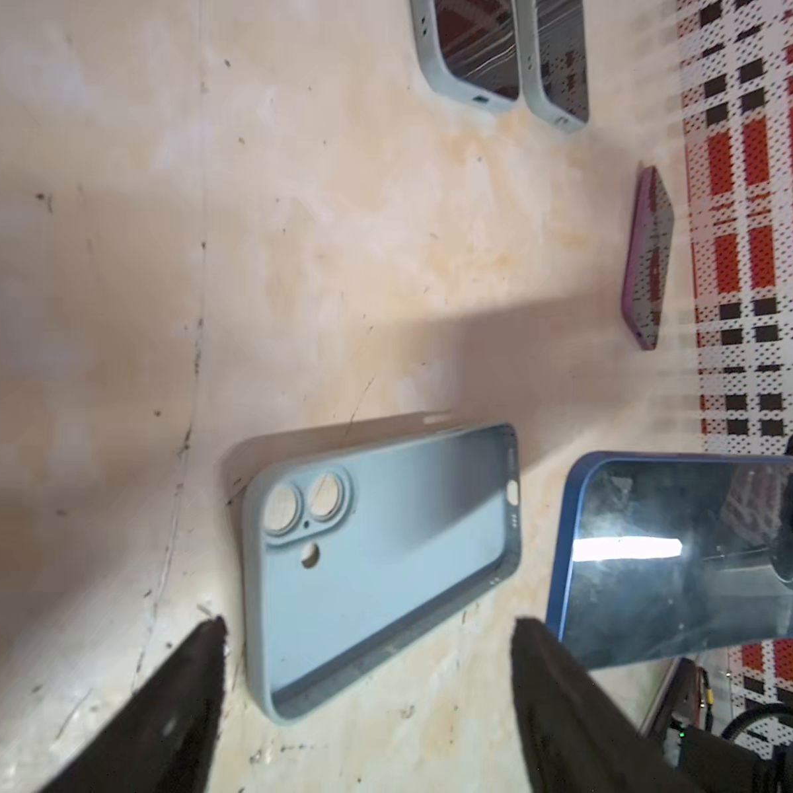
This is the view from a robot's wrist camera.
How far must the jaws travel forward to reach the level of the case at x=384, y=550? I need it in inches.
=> 2.7 in
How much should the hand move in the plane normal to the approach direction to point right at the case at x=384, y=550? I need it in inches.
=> 0.3 in right, then 1.6 in down
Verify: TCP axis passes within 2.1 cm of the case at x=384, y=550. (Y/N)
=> N
